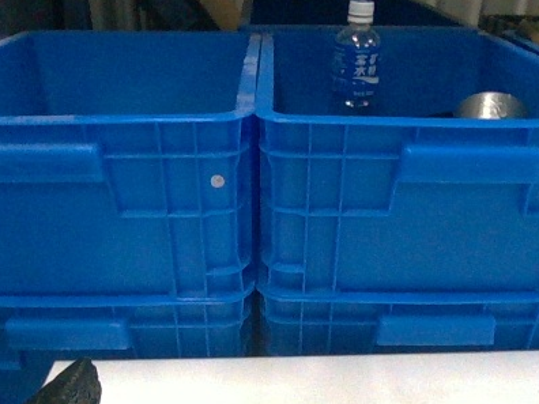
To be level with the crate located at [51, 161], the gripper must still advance 11.6 inches.
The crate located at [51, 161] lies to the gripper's left.
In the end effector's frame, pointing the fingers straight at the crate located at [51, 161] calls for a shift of 6.8 inches to the left and 2.7 inches down.
